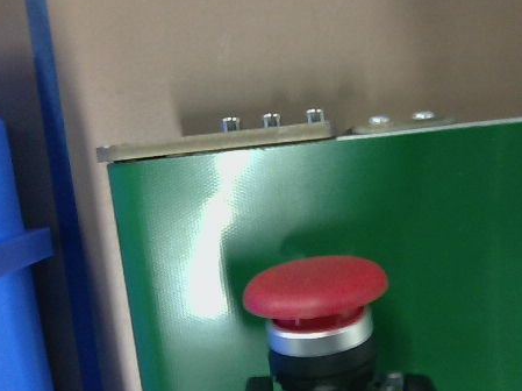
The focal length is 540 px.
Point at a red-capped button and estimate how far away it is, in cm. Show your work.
Position in the image: (320, 286)
Edges: (245, 291), (386, 286)
Span in pixels = √((386 − 245)² + (291 − 286)²) = 141 px
Actual span ≈ 3.7 cm
Depth = focal length × actual span / span in pixels = 540 × 3.7 / 141 = 14.2 cm
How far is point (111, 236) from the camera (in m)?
0.256
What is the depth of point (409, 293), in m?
0.182
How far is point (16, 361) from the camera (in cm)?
23.6
